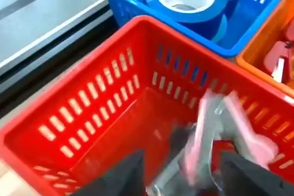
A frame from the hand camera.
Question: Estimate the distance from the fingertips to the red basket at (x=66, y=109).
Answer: Estimated at 0.071 meters.

